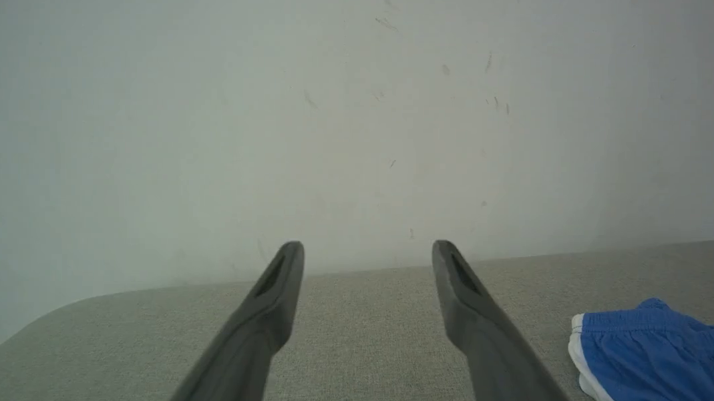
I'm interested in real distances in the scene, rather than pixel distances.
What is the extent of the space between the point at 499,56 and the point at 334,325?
1.378ft

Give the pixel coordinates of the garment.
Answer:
(702,371)

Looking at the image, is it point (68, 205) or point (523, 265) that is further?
point (68, 205)

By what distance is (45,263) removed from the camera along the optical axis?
21.53 inches

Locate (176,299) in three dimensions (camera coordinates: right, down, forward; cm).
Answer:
(-23.2, 12.8, 43.4)

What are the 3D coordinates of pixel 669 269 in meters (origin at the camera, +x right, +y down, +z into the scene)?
(0.353, 0.079, 0.338)

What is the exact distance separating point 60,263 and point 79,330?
22.2cm

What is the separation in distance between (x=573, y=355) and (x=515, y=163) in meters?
0.35

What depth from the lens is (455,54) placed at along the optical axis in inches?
17.80

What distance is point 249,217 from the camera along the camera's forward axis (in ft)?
1.75

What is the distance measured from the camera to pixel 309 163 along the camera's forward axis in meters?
0.50

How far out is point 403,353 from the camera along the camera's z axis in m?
0.28

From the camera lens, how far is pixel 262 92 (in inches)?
18.15

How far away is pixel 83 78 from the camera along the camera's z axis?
44.5 cm

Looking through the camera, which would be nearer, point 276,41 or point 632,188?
point 276,41

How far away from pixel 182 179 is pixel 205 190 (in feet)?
0.12

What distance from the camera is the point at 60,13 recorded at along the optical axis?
0.41 metres
